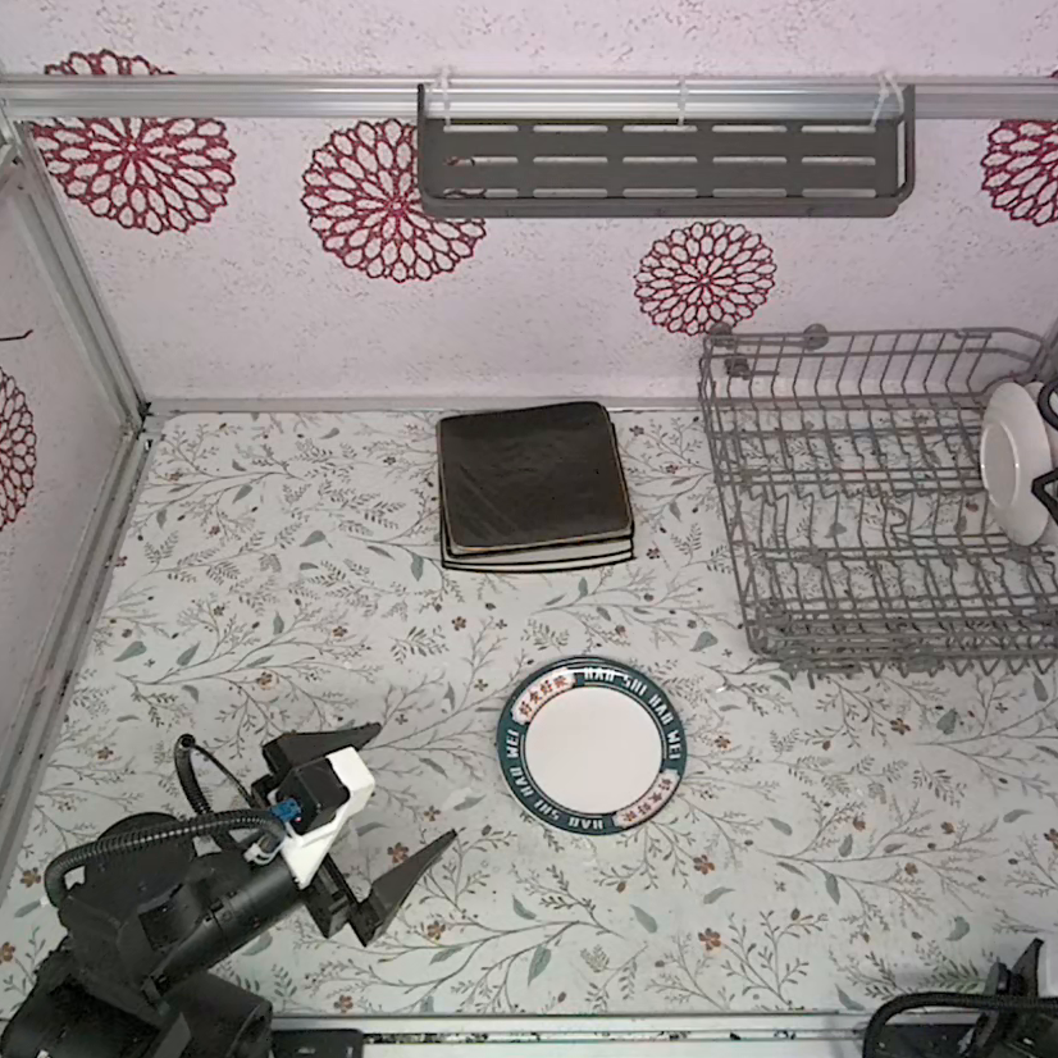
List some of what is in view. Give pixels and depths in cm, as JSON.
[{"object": "grey wire dish rack", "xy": [851, 466], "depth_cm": 118.0}]
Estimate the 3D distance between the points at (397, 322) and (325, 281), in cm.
10.0
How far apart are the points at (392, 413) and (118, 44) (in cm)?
50.5
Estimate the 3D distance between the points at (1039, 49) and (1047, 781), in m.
0.712
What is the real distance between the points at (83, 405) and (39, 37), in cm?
43.4
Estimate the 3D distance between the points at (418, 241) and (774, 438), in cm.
50.1
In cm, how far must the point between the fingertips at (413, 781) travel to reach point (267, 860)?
13.2
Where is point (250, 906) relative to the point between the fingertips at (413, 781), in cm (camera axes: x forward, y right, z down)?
-9.4, -8.7, 4.8
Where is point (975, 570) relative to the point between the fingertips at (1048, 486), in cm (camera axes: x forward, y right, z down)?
11.6, -2.0, 9.4
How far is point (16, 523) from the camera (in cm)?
101.6
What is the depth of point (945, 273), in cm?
114.2
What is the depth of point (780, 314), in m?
1.185
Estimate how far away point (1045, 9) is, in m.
0.906
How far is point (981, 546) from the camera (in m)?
1.096
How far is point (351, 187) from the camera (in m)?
1.046
